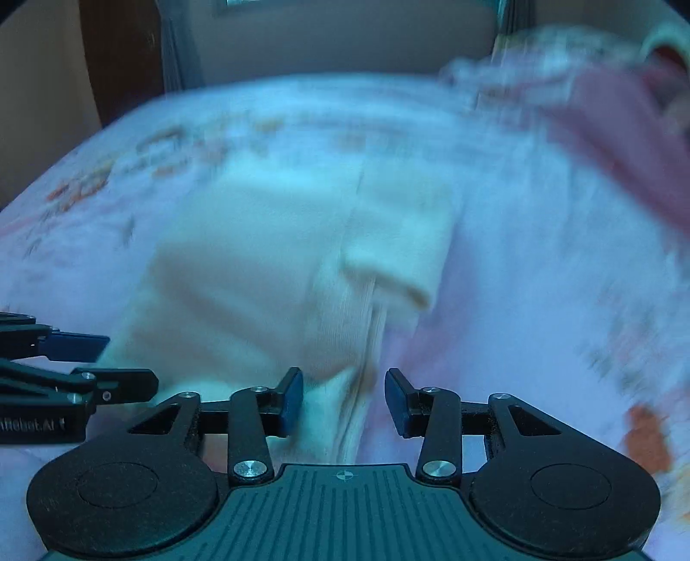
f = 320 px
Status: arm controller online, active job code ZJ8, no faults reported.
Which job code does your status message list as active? Job code ZJ8.
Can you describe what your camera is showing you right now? I'm looking across a bed covered with a pale, floral-patterned sheet, with a light-coloured folded cloth lying in front of my gripper. Some pinkish-purple fabric is bunched up on the right, and a wall and curtains are visible in the background. The view is a little blurry and has a bluish tint.
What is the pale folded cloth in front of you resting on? The pale folded cloth is on the floral sheet covering the bed.
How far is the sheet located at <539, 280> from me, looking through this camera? Roughly 21.9 cm.
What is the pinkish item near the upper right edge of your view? It is a bunched-up piece of pinkish-purple fabric.
